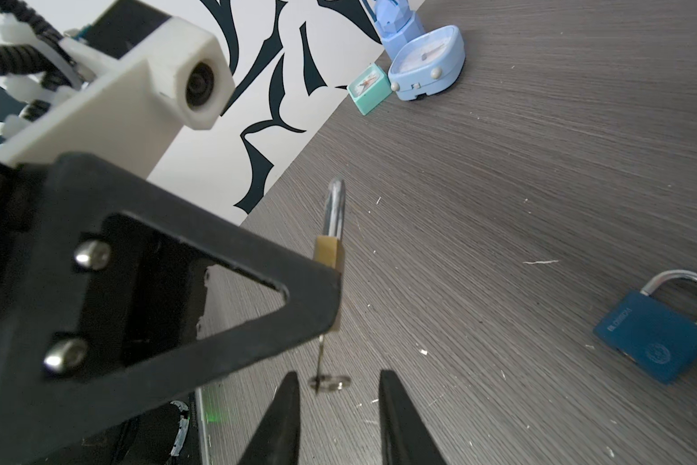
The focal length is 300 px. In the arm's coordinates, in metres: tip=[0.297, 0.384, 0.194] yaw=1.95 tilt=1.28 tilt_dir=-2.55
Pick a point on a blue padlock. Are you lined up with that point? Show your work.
Blue padlock: at (656, 336)
Spot straight below the gripper: (337, 385)
Offset right in the picture ≈ 0.109 m
Offset up in the picture ≈ 0.039 m
Picture right, in the arm's axes = (cos(yaw), sin(yaw)) = (cos(1.95), sin(1.95)) = (-0.370, 0.929)
Picture up, in the arm's axes = (-sin(yaw), cos(yaw)) = (-0.929, -0.370)
Move = offset right * picture right + offset up * picture up = 0.109 * (-0.370, 0.929) + 0.039 * (-0.929, -0.370) = (-0.077, 0.087) m
Goal = tip + move = (0.297, 0.384) + (-0.077, 0.087) = (0.220, 0.471) m
Distance to move = sqrt((-0.077)^2 + 0.087^2) = 0.116 m
Lined up (within 0.02 m)? 0.116 >= 0.02, so no
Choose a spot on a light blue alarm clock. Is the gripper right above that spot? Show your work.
Light blue alarm clock: at (427, 66)
Spot straight below the gripper: (337, 385)
Offset right in the picture ≈ 0.059 m
Offset up in the picture ≈ 0.351 m
Picture right, in the arm's axes = (cos(yaw), sin(yaw)) = (cos(1.95), sin(1.95)) = (-0.370, 0.929)
Picture up, in the arm's axes = (-sin(yaw), cos(yaw)) = (-0.929, -0.370)
Move = offset right * picture right + offset up * picture up = 0.059 * (-0.370, 0.929) + 0.351 * (-0.929, -0.370) = (-0.348, -0.075) m
Goal = tip + move = (0.297, 0.384) + (-0.348, -0.075) = (-0.051, 0.309) m
Distance to move = sqrt((-0.348)^2 + (-0.075)^2) = 0.356 m
Lined up (within 0.02 m)? 0.356 >= 0.02, so no
